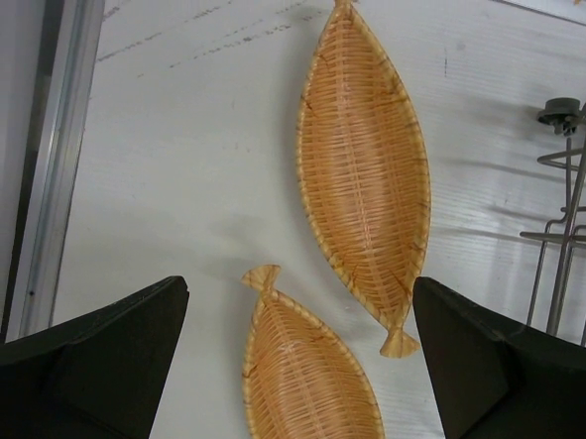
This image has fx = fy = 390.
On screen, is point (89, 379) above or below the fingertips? below
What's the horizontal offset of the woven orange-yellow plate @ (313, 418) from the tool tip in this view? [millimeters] right 1 mm
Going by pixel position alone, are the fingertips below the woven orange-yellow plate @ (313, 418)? no
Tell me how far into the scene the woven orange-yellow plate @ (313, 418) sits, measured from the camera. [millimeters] approximately 342 mm
